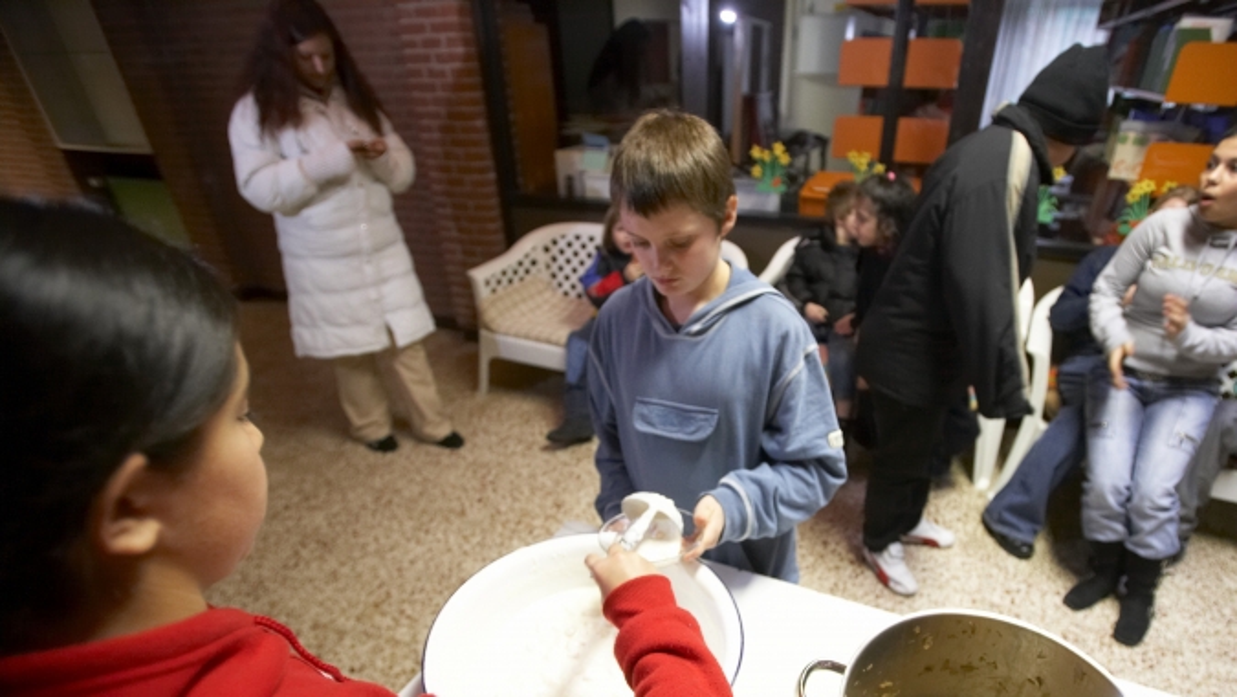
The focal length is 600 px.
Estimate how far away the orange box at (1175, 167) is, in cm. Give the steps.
Edges: (1142, 163), (1205, 166)
Physical size: about 20.3 cm
Size in pixels = sqrt((1205 - 1142)^2 + (166 - 163)^2) = 63 px
Depth = focal length * physical size / size in pixels = 600 * 20.3 / 63 = 193.3 cm
